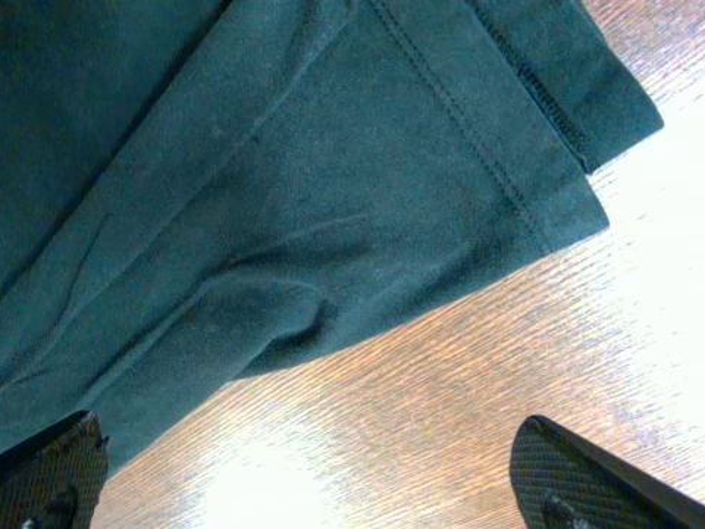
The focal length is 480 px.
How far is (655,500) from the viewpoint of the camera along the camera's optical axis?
2.56 inches

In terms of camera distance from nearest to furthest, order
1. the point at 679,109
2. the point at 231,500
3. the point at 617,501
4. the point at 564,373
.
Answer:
1. the point at 617,501
2. the point at 679,109
3. the point at 564,373
4. the point at 231,500

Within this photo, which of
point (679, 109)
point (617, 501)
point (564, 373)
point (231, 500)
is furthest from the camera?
point (231, 500)

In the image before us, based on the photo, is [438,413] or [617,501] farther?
[438,413]

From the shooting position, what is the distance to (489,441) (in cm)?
22.7

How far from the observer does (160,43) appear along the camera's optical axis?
190 millimetres

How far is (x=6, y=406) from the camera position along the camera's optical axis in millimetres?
267

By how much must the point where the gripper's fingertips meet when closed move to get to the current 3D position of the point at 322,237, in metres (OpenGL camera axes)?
(-0.004, 0.046, -0.111)

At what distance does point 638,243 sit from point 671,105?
0.163ft

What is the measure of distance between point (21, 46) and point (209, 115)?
3.69 inches

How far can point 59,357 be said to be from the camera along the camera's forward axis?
247mm

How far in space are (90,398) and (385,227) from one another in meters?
0.191

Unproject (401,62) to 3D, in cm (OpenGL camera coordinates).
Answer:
(1.8, 7.5, -17.9)

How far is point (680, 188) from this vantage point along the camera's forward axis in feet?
0.597

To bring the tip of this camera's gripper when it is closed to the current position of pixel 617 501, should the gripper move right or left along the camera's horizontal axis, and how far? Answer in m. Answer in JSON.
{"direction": "right", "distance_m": 0.045}

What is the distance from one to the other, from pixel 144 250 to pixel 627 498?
0.684ft

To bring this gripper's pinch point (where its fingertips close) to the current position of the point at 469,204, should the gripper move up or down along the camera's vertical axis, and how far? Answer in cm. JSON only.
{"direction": "up", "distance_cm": 5.8}

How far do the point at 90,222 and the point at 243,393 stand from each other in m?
0.113

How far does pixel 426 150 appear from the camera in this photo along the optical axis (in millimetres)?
189

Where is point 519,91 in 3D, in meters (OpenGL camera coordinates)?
(0.059, 0.062, -0.177)

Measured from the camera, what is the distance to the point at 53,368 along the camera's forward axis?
250mm

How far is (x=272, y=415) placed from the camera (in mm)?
241

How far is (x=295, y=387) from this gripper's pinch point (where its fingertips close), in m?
0.143

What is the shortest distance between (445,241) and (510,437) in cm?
9.8

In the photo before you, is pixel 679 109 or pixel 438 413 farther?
pixel 438 413

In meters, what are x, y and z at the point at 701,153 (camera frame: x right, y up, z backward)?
(0.122, 0.039, -0.177)

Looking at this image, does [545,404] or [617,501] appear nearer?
[617,501]
